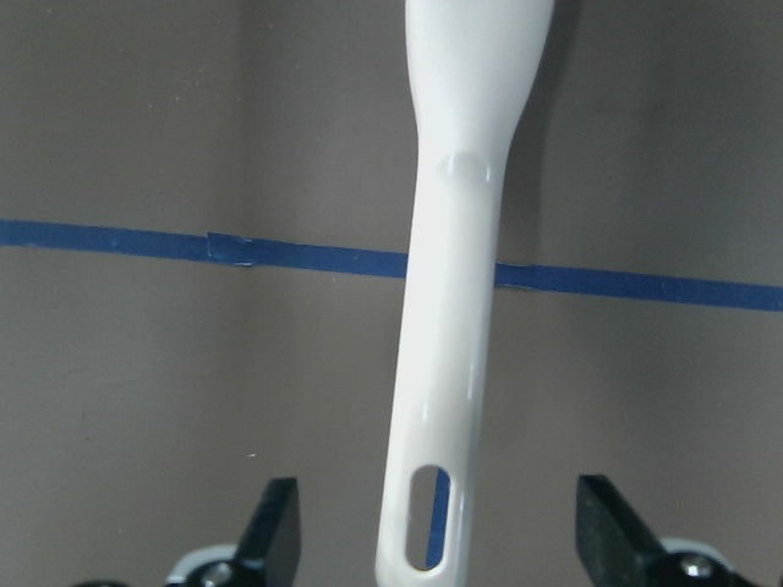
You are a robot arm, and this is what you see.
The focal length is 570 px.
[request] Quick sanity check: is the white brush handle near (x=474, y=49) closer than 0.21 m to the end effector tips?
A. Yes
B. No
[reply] A. Yes
